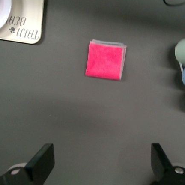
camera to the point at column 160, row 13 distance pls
roughly 50.9cm
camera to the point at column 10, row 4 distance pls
roughly 59.0cm
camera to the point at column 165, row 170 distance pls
roughly 10.8cm
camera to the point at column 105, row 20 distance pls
roughly 54.3cm
